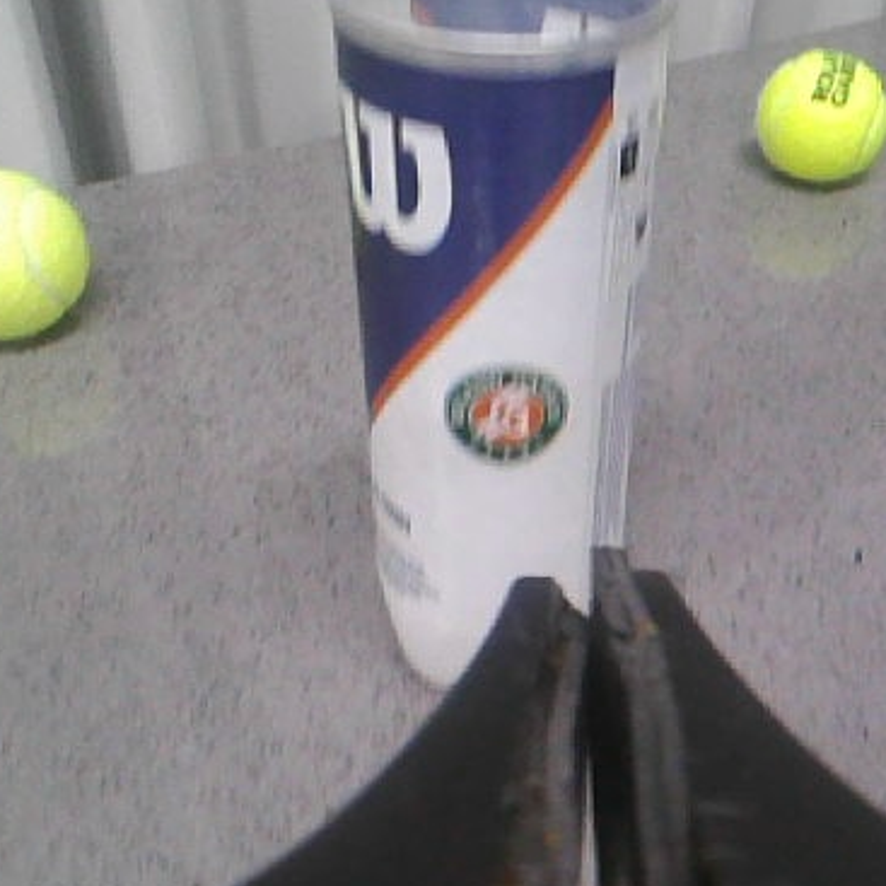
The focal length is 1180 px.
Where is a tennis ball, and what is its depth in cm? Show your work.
Position in the image: (826, 117)
Edges: (823, 49), (823, 182)
Span in pixels = 182 - 49 = 133 px
True span: about 6.6 cm
Depth = focal length * true span / span in pixels = 1180 * 6.6 / 133 = 58.6 cm
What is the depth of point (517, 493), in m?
0.294
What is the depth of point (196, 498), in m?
0.420
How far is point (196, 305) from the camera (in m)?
0.514
